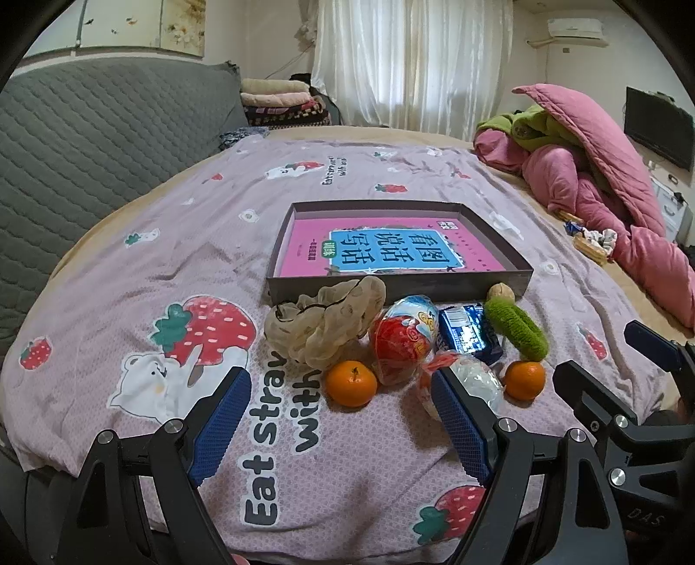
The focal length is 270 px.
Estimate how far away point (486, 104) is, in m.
2.12
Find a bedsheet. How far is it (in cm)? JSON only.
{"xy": [130, 260], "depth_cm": 32.9}
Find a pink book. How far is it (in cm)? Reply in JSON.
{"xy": [386, 247], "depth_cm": 35.2}
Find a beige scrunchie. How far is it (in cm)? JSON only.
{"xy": [321, 321], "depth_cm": 18.9}
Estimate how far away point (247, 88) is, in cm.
138.8
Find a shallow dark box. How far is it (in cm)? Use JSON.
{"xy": [399, 284], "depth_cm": 25.9}
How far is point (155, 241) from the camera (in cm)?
37.5
